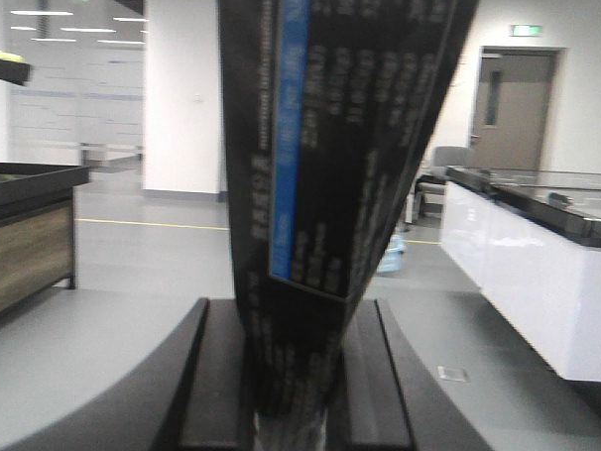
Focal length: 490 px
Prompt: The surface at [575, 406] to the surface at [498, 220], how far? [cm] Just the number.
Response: 78

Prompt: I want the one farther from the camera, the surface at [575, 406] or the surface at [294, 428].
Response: surface at [575, 406]

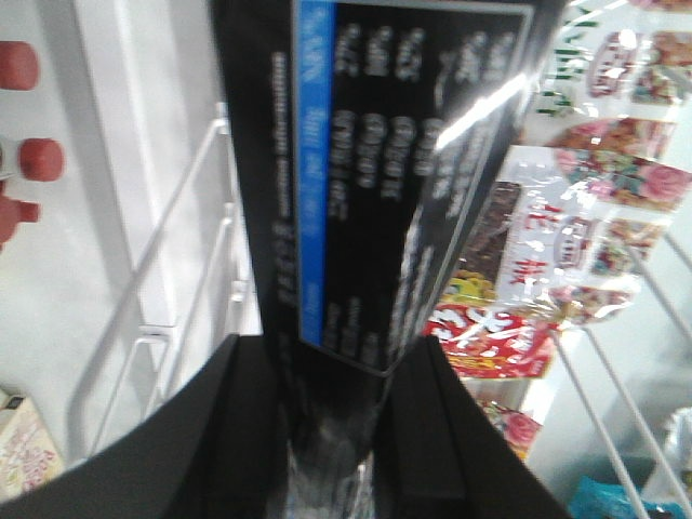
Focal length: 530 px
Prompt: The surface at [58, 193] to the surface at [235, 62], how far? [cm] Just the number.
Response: 48

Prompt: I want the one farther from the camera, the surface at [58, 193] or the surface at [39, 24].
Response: surface at [58, 193]

